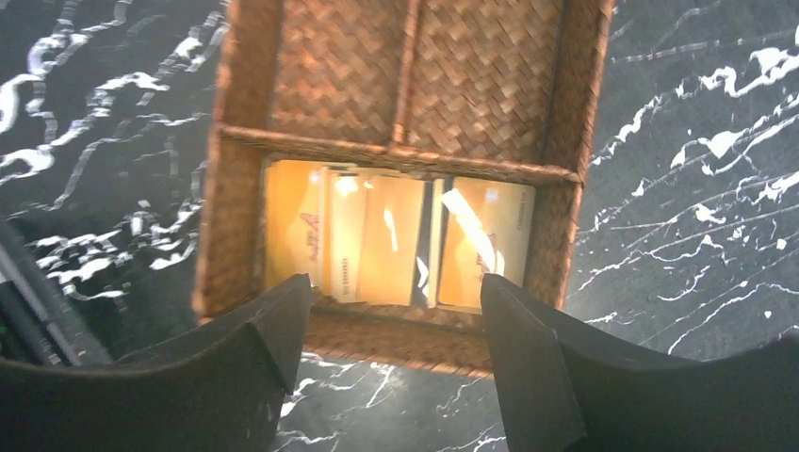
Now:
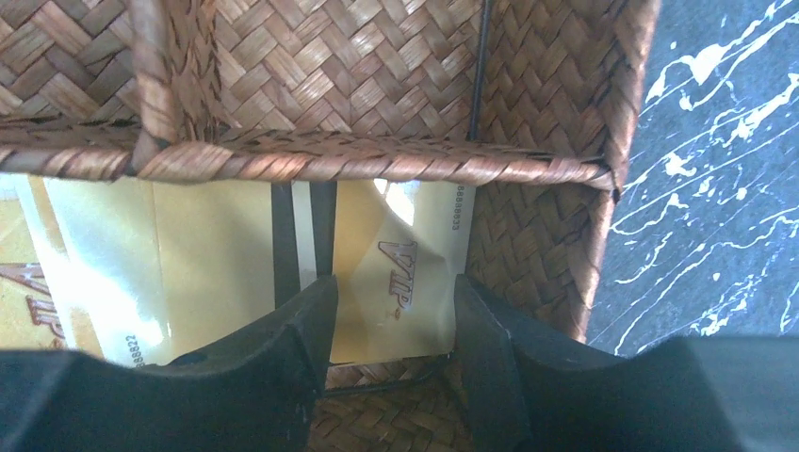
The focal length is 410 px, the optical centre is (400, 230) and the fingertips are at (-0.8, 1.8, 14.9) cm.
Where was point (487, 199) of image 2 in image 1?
[541, 211]
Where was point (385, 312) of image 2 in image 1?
[474, 275]
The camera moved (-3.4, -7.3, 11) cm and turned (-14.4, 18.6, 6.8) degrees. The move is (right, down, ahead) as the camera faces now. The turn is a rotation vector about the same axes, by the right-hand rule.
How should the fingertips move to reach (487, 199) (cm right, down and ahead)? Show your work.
In image 1: (541, 211)
Lens distortion: small
Corrected for the turn = (541, 211) rotated by (14.4, -18.6, -6.8) degrees = (396, 99)
Disparity in y = 99 − 199 = -100 px
Pixels from centre = 99 − 230 = -131 px
Depth = (focal length × move down − pixels from centre × move ahead) / disparity = (410 × (-7.3) − (-131) × 11) / (-100) = (-2993 − (-1441)) / (-100) = -1552 / (-100) = 15.5 cm
Right of the camera = (x − centre x) × depth / focal length = (487 − 400) × 15.5 / 410 = 3.3 cm
Down from the camera = (y − centre y) × depth / focal length = (199 − 230) × 15.5 / 410 = -1.2 cm
Offset = (right, down, depth) − fingertips = (3.3, -1.2, 15.5) − (-0.8, 1.8, 14.9) = (4.1, -3.0, 0.6) cm
Between the fingers? no
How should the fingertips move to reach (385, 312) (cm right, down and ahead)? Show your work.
In image 1: (474, 275)
Lens distortion: small
Corrected for the turn = (474, 275) rotated by (14.4, -18.6, -6.8) degrees = (338, 170)
Disparity in y = 170 − 312 = -142 px
Pixels from centre = 170 − 230 = -60 px
Depth = (focal length × move down − pixels from centre × move ahead) / disparity = (410 × (-7.3) − (-60) × 11) / (-142) = (-2993 − (-660)) / (-142) = -2333 / (-142) = 16.4 cm
Right of the camera = (x − centre x) × depth / focal length = (385 − 400) × 16.4 / 410 = -0.6 cm
Down from the camera = (y − centre y) × depth / focal length = (312 − 230) × 16.4 / 410 = 3.3 cm
Offset = (right, down, depth) − fingertips = (-0.6, 3.3, 16.4) − (-0.8, 1.8, 14.9) = (0.2, 1.5, 1.5) cm
Between the fingers? no
